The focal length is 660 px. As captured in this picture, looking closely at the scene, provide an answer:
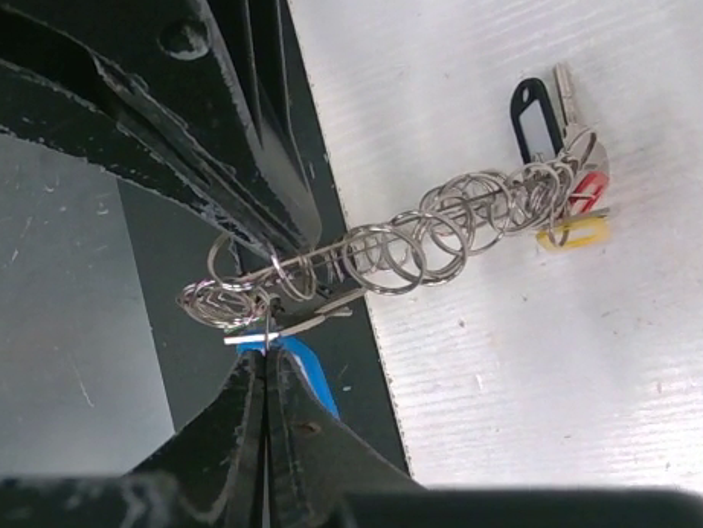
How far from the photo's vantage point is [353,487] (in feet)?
0.245

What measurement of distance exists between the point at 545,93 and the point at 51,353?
31.0cm

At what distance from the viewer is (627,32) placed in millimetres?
274

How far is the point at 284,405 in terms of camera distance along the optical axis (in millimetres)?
105

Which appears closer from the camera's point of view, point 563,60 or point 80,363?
point 563,60

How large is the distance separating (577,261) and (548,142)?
0.166 feet

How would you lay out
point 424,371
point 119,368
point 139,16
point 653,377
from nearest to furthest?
1. point 139,16
2. point 653,377
3. point 424,371
4. point 119,368

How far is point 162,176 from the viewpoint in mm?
128

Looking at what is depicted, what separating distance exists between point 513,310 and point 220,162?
0.633ft

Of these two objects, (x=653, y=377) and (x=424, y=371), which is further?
(x=424, y=371)

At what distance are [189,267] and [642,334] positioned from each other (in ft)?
0.711

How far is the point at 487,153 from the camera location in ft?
0.964

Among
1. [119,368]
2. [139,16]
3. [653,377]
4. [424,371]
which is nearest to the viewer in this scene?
[139,16]

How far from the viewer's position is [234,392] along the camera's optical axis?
112 millimetres

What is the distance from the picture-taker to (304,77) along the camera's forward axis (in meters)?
0.323

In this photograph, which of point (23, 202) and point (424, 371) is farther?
point (23, 202)

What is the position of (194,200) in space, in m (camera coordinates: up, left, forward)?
(0.013, 0.033, 0.136)

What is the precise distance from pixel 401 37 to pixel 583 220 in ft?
0.375

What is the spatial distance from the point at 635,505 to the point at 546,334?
262mm

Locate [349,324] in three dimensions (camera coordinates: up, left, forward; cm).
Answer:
(-2.9, 0.2, 31.8)

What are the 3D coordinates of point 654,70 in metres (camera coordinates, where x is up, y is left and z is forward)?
(0.074, -0.116, 0.271)

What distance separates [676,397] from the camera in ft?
0.888

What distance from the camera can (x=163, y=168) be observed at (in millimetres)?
125
